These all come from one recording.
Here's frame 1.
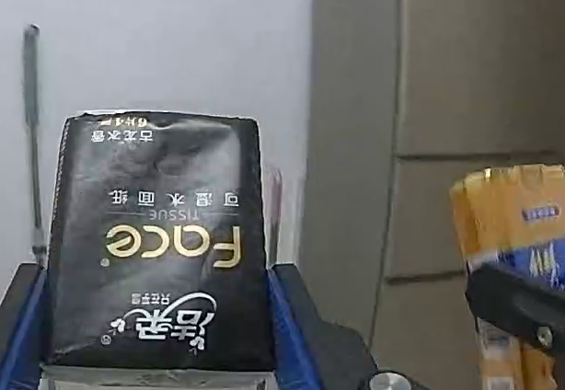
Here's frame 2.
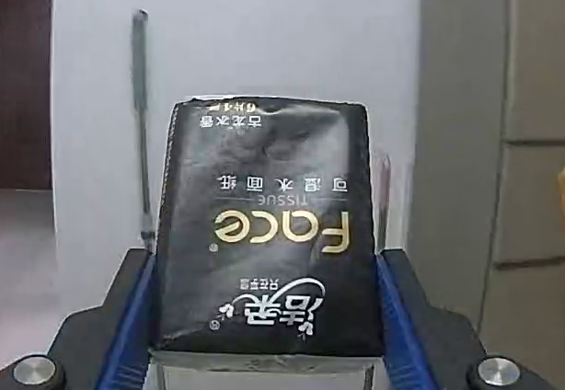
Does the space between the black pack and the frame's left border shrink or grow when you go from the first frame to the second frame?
grow
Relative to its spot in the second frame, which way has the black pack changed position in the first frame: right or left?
left
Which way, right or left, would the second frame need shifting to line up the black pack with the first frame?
left
